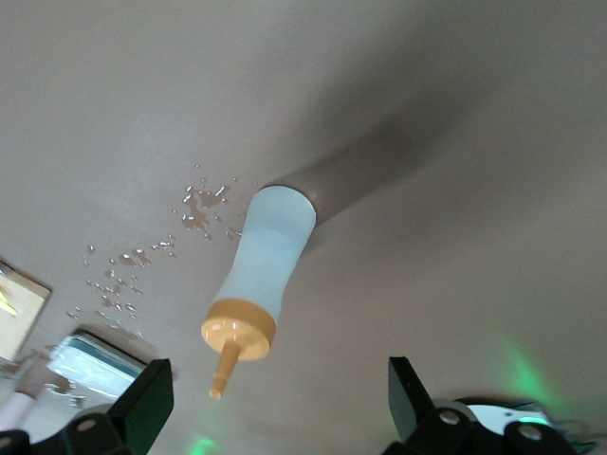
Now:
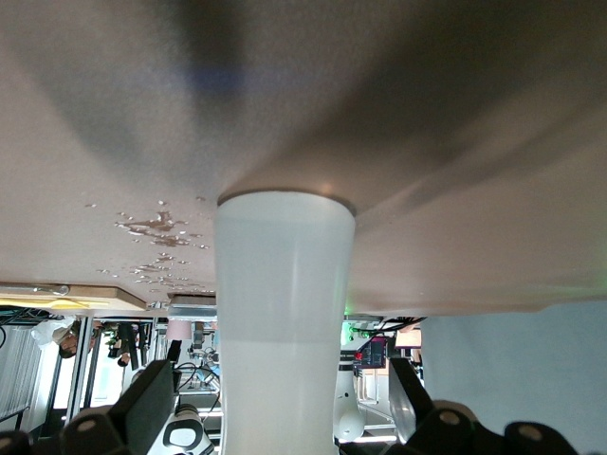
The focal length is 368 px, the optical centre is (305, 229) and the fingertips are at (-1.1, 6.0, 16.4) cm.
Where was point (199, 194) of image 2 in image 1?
[258, 178]
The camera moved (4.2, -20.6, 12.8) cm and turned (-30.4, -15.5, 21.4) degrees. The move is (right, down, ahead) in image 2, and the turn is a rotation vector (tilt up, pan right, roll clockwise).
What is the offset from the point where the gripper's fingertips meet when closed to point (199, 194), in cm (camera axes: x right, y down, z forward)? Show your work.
Match in image 1: (258, 178)
Lens distortion: small
With the camera's turn undone = (258, 178) rotated by (30.4, 15.5, -21.4) degrees = (297, -48)
Shift in y = -48 − 194 = -242 px
Pixels from centre = -48 − 229 = -277 px
Depth = (focal length × move down − pixels from centre × move ahead) / shift = (368 × (-20.6) − (-277) × 12.8) / (-242) = (-7580.8 − (-3545.6)) / (-242) = -4035.2 / (-242) = 16.7 cm
Right of the camera = (x − centre x) × depth / focal length = (199 − 305) × 16.7 / 368 = -4.8 cm
Down from the camera = (y − centre y) × depth / focal length = (194 − 229) × 16.7 / 368 = -1.6 cm
From the fingertips = (right, down, depth) − fingertips = (-4.8, -1.6, 16.7) − (-1.1, 6.0, 16.4) = (-3.7, -7.6, 0.3) cm
Would closing now pinch that exact spot? no
